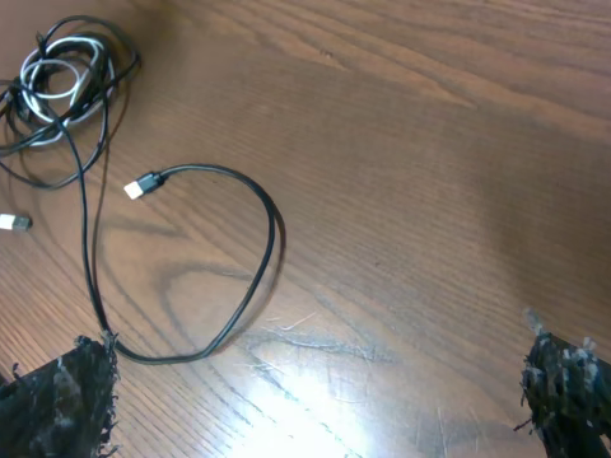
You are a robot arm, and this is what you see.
How far does the camera sit from the surface at [149, 403]? Its depth is about 324 mm.
Give me the range from the camera to the surface at [396, 415]. It's 259 mm away.
Tell me the distance from the camera to the surface at [64, 433]. About 82 mm from the camera.
Does the surface at [3, 403] or the surface at [383, 298] sit farther from the camera? The surface at [383, 298], I'd say.
i need the depth for the surface at [514, 48] Maybe 288 mm.
